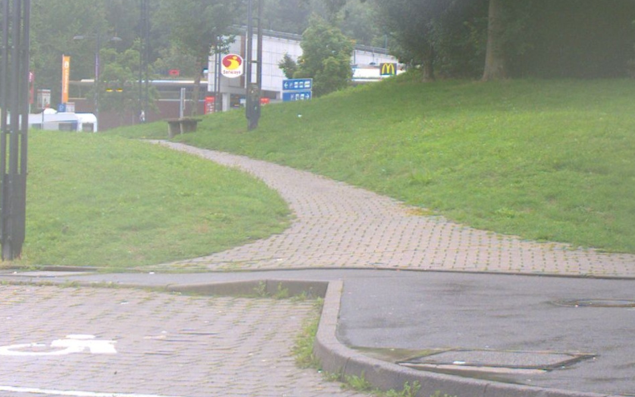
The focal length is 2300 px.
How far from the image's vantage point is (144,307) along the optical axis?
1850 cm

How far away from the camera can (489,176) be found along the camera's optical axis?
2976 cm

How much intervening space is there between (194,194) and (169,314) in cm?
859

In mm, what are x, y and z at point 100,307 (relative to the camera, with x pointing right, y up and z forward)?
(-1778, -888, 18788)

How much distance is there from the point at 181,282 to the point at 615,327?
5.80 metres

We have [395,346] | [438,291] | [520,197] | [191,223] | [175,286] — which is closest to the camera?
[395,346]

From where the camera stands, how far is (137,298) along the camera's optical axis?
63.5 feet

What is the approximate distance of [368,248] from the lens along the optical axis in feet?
75.5

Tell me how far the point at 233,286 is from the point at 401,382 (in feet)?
22.3

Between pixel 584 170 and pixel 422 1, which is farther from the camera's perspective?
pixel 422 1

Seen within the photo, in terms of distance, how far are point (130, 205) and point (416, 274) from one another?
6532 mm

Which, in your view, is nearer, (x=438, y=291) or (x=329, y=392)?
(x=329, y=392)

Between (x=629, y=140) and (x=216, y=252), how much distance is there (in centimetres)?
918

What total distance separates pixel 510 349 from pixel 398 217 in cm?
1195

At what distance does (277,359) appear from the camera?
1492cm

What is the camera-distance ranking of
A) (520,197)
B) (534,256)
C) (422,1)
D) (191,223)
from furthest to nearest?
(422,1)
(520,197)
(191,223)
(534,256)

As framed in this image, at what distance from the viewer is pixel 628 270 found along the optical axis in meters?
20.1

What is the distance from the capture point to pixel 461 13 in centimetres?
5069

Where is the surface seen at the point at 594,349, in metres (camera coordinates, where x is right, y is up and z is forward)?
(1.68, -0.92, 14.10)

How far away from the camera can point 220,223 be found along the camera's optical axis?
25023 mm

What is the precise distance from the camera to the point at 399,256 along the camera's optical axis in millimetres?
22137

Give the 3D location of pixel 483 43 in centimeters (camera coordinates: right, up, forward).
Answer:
(363, 336, 5043)

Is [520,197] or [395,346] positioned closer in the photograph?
[395,346]
